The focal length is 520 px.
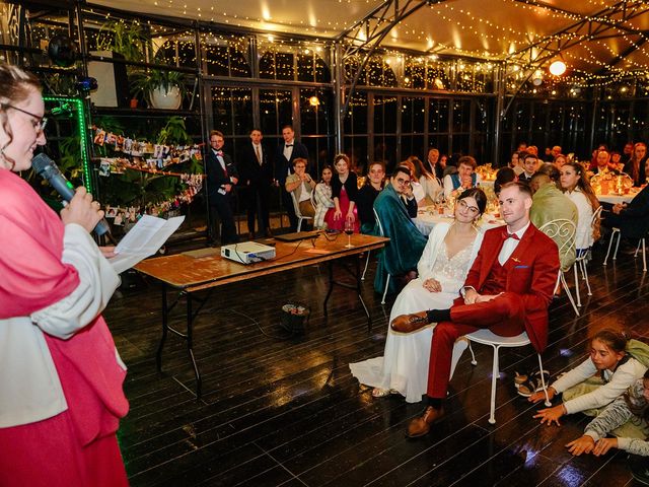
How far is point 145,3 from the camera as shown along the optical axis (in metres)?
6.04

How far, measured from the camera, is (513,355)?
3.77 metres

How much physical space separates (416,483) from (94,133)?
4372mm

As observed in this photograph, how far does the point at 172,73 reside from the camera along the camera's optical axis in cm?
593

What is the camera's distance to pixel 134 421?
9.64 ft

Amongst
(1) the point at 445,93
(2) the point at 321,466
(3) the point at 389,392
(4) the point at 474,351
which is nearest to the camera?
(2) the point at 321,466

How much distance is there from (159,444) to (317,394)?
3.20 feet

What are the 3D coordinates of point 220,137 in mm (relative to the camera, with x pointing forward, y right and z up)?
(6789, -1370, 1397)

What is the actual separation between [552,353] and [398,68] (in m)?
7.26

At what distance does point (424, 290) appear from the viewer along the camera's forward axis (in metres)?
3.23

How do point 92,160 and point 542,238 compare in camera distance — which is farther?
point 92,160

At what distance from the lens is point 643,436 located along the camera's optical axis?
2.61 m

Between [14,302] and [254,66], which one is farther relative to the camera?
[254,66]

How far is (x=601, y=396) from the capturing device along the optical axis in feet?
8.98

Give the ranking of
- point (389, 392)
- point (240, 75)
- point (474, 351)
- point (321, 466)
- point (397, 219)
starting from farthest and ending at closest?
point (240, 75)
point (397, 219)
point (474, 351)
point (389, 392)
point (321, 466)

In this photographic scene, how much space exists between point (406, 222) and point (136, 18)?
13.3ft

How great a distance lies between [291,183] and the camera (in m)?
6.80

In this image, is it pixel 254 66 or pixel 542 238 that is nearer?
pixel 542 238

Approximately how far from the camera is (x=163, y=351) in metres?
3.87

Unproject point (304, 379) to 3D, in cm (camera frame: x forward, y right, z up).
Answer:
(340, -13, -90)

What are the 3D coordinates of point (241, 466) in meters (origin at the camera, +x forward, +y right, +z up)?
(2.54, -0.41, -1.10)

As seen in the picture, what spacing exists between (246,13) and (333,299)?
168 inches

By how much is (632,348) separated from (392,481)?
4.85ft
